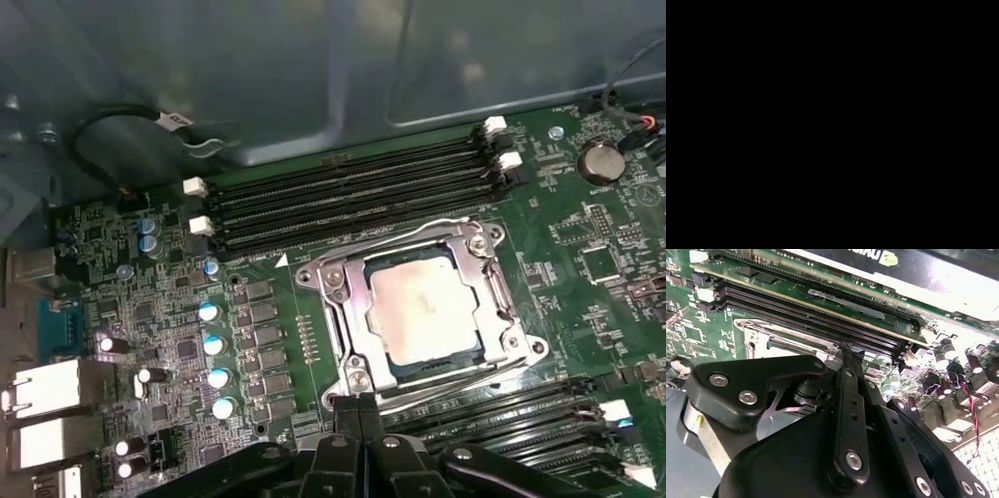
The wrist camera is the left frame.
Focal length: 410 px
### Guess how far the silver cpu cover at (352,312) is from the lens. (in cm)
about 18.2 cm

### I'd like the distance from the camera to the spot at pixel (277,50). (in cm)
about 14.9 cm

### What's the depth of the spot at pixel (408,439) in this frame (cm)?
about 11.8 cm

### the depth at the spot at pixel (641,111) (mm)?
about 238 mm

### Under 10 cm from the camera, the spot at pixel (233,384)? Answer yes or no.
no

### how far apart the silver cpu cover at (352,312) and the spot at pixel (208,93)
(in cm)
about 10.8 cm

